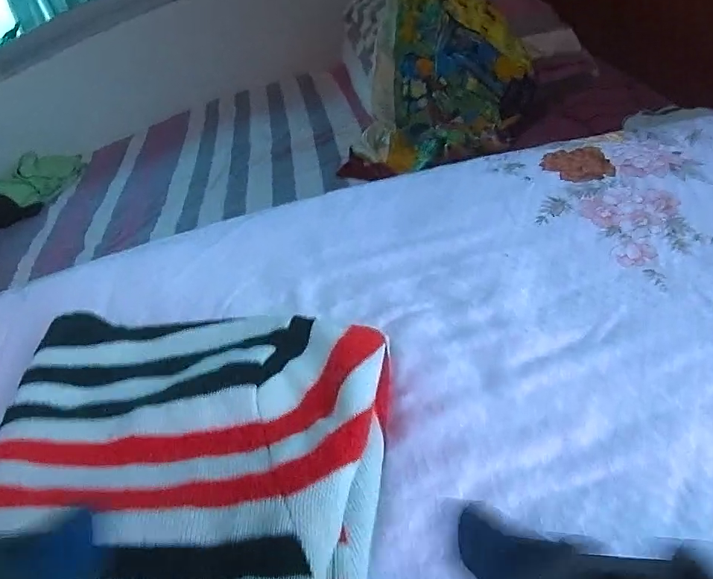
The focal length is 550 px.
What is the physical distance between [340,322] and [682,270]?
22.6 centimetres

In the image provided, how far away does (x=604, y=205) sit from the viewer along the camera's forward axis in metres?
0.381

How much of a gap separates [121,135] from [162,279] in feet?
4.947

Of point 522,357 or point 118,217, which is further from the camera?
point 118,217

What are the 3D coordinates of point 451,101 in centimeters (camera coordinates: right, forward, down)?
(20.2, 109.6, -39.1)

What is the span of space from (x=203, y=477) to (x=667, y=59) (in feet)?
4.011

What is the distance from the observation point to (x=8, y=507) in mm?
207

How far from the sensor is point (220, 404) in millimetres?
254

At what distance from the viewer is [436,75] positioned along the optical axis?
1.103 metres

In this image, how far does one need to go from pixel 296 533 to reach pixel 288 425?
0.062 metres

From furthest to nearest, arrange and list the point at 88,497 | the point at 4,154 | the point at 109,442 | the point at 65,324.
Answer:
the point at 4,154
the point at 65,324
the point at 109,442
the point at 88,497

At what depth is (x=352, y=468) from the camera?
21.3 cm

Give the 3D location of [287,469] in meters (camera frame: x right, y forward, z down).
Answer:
(-0.027, 0.210, 0.071)

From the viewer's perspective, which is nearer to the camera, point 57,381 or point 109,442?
point 109,442

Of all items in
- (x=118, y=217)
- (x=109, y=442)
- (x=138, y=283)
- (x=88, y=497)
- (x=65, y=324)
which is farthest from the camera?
(x=118, y=217)

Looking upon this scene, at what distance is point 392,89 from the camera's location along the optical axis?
3.871 feet

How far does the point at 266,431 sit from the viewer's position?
236mm

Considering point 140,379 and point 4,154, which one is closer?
point 140,379

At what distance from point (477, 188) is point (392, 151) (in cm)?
69.5

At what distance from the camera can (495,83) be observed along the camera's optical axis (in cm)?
106.0

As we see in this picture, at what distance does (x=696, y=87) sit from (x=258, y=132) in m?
1.047

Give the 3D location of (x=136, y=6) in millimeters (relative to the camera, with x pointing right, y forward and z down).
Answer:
(-655, 1509, -934)

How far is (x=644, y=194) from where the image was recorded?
38.3 centimetres
